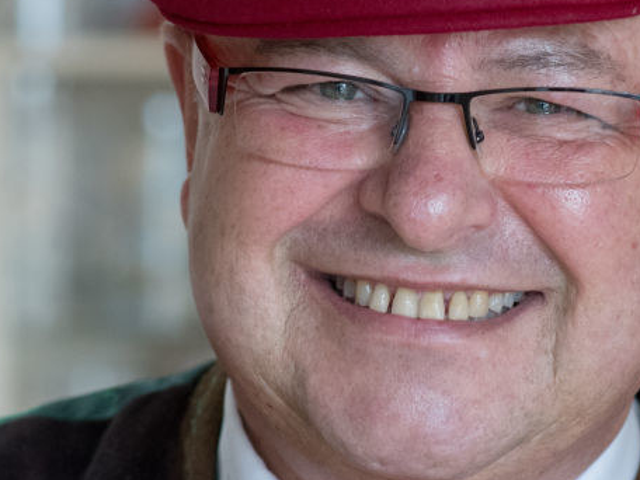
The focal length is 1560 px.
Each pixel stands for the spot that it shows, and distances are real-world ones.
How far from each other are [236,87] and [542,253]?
275 millimetres

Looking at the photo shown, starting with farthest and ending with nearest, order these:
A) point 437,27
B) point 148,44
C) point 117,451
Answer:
point 148,44, point 117,451, point 437,27

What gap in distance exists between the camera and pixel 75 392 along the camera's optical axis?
275cm

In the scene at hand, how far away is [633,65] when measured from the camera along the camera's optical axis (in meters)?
1.16

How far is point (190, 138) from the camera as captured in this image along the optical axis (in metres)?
1.38

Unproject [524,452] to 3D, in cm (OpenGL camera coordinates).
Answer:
(15, -16, -118)

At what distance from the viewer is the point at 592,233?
1144 mm

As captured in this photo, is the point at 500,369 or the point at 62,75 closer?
the point at 500,369

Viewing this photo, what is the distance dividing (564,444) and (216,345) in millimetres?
279

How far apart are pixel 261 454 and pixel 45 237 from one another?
4.69 ft

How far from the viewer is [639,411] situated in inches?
54.8

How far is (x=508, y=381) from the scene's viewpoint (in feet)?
3.78

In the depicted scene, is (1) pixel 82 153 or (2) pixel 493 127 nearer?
(2) pixel 493 127

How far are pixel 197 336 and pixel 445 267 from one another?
1.66 metres

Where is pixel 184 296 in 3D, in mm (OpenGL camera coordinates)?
(-234, -98, -2745)

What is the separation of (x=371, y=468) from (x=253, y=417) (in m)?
0.20

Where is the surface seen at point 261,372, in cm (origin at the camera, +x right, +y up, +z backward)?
(-4, -10, -120)

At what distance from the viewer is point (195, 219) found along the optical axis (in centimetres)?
126

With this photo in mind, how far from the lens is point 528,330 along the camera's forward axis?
1.15 meters

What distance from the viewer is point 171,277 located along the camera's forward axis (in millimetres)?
2747

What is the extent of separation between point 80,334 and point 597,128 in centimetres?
173

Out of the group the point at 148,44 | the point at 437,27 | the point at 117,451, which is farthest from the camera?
the point at 148,44

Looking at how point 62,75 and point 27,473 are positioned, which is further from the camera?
point 62,75
